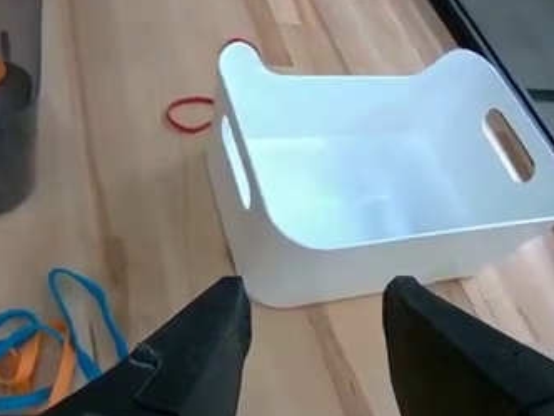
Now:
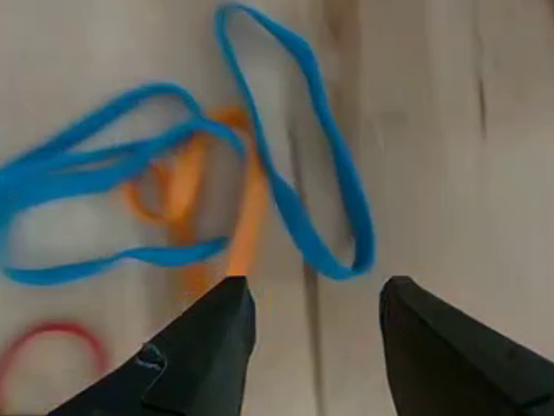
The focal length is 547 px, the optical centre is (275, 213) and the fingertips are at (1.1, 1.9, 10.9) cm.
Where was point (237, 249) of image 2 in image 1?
[55, 394]
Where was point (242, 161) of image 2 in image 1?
[62, 346]
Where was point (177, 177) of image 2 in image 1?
[23, 358]
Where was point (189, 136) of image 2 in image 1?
[32, 333]
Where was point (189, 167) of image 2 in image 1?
[30, 353]
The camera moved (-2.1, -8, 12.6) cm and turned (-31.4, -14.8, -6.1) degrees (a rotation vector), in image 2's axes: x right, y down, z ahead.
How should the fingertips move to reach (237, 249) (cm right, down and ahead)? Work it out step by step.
Same point in image 1: (55, 394)
Lens distortion: small
With the camera's turn undone = (55, 394) rotated by (31.4, 14.8, 6.1) degrees = (211, 68)
Disparity in y = 68 - 249 = -181 px
Pixels from centre = 68 - 213 = -145 px
Depth = (focal length × move down - pixels from centre × move ahead) / disparity = (547 × (-8) - (-145) × 12.6) / (-181) = (-4376 - (-1827)) / (-181) = -2549 / (-181) = 14.1 cm
Right of the camera = (x - centre x) × depth / focal length = (237 - 275) × 14.1 / 547 = -1.0 cm
Down from the camera = (y - centre y) × depth / focal length = (249 - 213) × 14.1 / 547 = 0.9 cm
From the fingertips = (right, down, depth) - fingertips = (-1.0, 0.9, 14.1) - (1.1, 1.9, 10.9) = (-2.1, -1.0, 3.2) cm
Is that point where the fingertips would close? no
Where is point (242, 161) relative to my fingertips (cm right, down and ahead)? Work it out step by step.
Same point in image 1: (62, 346)
Lens distortion: small
With the camera's turn undone = (62, 346) rotated by (31.4, 14.8, 6.1) degrees = (216, 23)
Disparity in y = 23 - 161 = -138 px
Pixels from centre = 23 - 213 = -190 px
Depth = (focal length × move down - pixels from centre × move ahead) / disparity = (547 × (-8) - (-190) × 12.6) / (-138) = (-4376 - (-2394)) / (-138) = -1982 / (-138) = 14.4 cm
Right of the camera = (x - centre x) × depth / focal length = (242 - 275) × 14.4 / 547 = -0.9 cm
Down from the camera = (y - centre y) × depth / focal length = (161 - 213) × 14.4 / 547 = -1.4 cm
From the fingertips = (right, down, depth) - fingertips = (-0.9, -1.4, 14.4) - (1.1, 1.9, 10.9) = (-2.0, -3.3, 3.5) cm
Is that point where the fingertips would close? no
